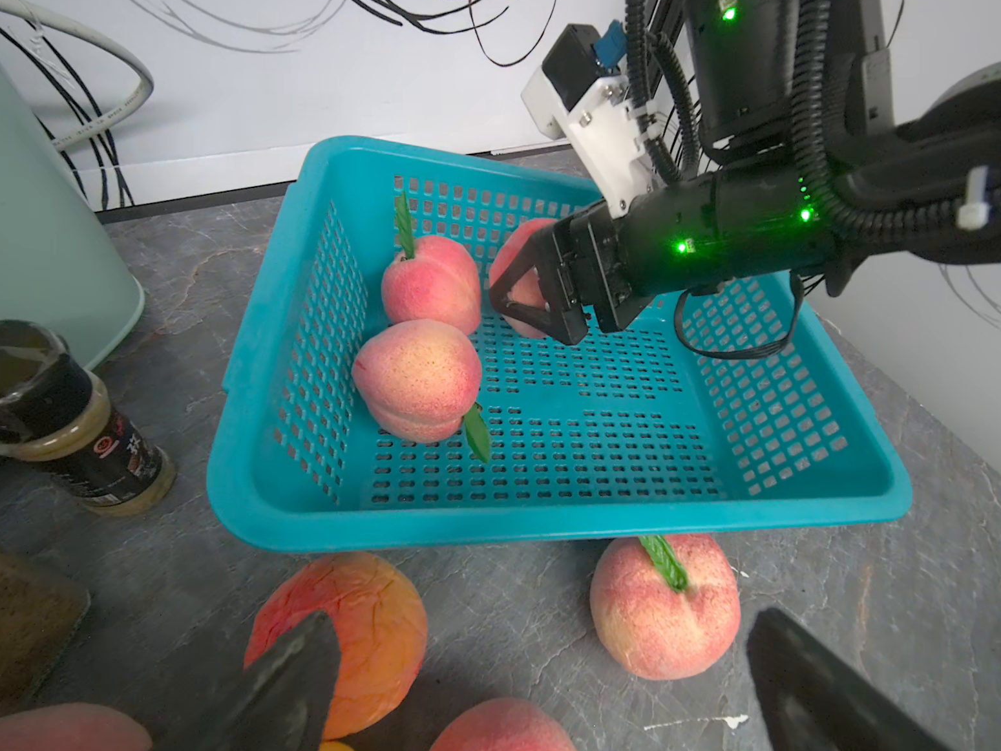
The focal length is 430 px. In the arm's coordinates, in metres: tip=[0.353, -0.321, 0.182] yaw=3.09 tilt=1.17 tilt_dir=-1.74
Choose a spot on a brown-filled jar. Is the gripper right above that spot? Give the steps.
Brown-filled jar: pixel (35, 425)
Spot straight below the gripper: (456, 704)
Error right in the image ≈ -0.181 m
Error up in the image ≈ 0.075 m
Image right, in the arm's axes = (cos(yaw), sin(yaw)) = (cos(3.09), sin(3.09)) = (-0.999, 0.052)
Image up, in the arm's axes = (-sin(yaw), cos(yaw)) = (-0.052, -0.999)
Move = error right × image right + error up × image up = -0.181 × (-0.999, 0.052) + 0.075 × (-0.052, -0.999) = (0.177, -0.084) m
Goal = tip + move = (0.353, -0.321) + (0.177, -0.084) = (0.530, -0.405) m
Distance to move = √(0.177² + (-0.084)²) = 0.196 m
Lined up (within 0.02 m)? 0.196 ≥ 0.02, so no
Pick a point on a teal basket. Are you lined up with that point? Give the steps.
Teal basket: pixel (643, 436)
Spot straight below the gripper: (456, 704)
Error right in the image ≈ 0.129 m
Error up in the image ≈ 0.169 m
Image right, in the arm's axes = (cos(yaw), sin(yaw)) = (cos(3.09), sin(3.09)) = (-0.999, 0.052)
Image up, in the arm's axes = (-sin(yaw), cos(yaw)) = (-0.052, -0.999)
Move = error right × image right + error up × image up = 0.129 × (-0.999, 0.052) + 0.169 × (-0.052, -0.999) = (-0.138, -0.162) m
Goal = tip + move = (0.353, -0.321) + (-0.138, -0.162) = (0.215, -0.483) m
Distance to move = √((-0.138)² + (-0.162)²) = 0.213 m
Lined up (within 0.02 m)? 0.213 ≥ 0.02, so no
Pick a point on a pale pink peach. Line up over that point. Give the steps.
Pale pink peach: pixel (419, 366)
Spot straight below the gripper: (456, 704)
Error right in the image ≈ -0.046 m
Error up in the image ≈ 0.142 m
Image right, in the arm's axes = (cos(yaw), sin(yaw)) = (cos(3.09), sin(3.09)) = (-0.999, 0.052)
Image up, in the arm's axes = (-sin(yaw), cos(yaw)) = (-0.052, -0.999)
Move = error right × image right + error up × image up = -0.046 × (-0.999, 0.052) + 0.142 × (-0.052, -0.999) = (0.039, -0.144) m
Goal = tip + move = (0.353, -0.321) + (0.039, -0.144) = (0.392, -0.465) m
Distance to move = √(0.039² + (-0.144)²) = 0.149 m
Already lined up (within 0.02 m)? 0.149 ≥ 0.02, so no
